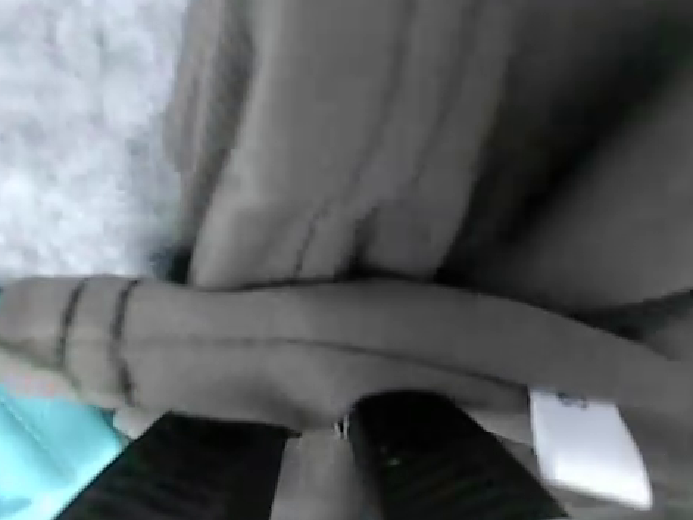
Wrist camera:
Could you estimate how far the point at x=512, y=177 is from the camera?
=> The distance between the lens and the point at x=512, y=177 is 0.098 m.
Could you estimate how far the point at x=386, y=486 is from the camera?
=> The distance between the lens and the point at x=386, y=486 is 0.089 m.
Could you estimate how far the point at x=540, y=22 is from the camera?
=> The distance between the lens and the point at x=540, y=22 is 0.081 m.
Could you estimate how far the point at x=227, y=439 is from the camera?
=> The distance between the lens and the point at x=227, y=439 is 0.098 m.
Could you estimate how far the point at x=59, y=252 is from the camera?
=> The distance between the lens and the point at x=59, y=252 is 0.103 m.
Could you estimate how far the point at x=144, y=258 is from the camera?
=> The distance between the lens and the point at x=144, y=258 is 0.103 m.
